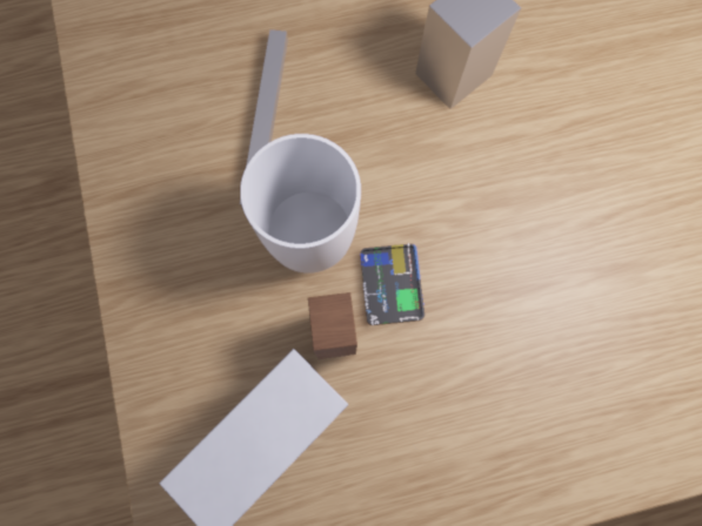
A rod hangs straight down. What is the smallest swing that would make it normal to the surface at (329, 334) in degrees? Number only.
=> 0
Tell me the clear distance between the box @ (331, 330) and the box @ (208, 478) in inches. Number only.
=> 0.5
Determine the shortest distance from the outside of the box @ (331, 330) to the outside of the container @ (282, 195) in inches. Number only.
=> 1.8
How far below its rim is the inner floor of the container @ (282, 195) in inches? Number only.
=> 6.4
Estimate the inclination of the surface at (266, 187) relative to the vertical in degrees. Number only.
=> 2
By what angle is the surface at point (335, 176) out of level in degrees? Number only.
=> 88
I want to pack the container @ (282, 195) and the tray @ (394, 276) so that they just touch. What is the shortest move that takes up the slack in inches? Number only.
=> 0.6
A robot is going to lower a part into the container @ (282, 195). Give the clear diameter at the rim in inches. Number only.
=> 4.7
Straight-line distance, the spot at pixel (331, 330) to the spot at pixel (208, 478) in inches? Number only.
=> 7.5
